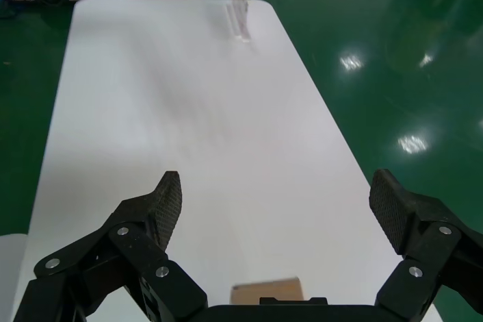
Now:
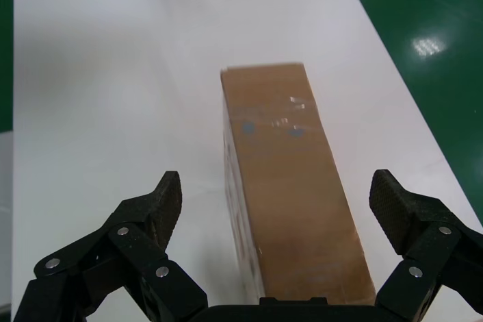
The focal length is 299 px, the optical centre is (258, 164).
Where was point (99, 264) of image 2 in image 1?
on the gripper
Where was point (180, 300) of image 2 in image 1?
on the gripper
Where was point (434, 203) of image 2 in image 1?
on the gripper
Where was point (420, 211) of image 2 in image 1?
on the gripper
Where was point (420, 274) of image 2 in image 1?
on the gripper
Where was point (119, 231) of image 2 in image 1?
on the gripper
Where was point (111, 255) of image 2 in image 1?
on the gripper
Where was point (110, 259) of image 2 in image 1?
on the gripper
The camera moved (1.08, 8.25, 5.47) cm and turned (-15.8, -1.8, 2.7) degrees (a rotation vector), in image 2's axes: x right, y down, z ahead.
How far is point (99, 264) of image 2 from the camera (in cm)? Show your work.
Match in image 1: it moves with the camera, so can't triangulate
Depth ≈ 9.2 cm
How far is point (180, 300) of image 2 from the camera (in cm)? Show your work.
Match in image 1: it moves with the camera, so can't triangulate
Depth ≈ 7.2 cm
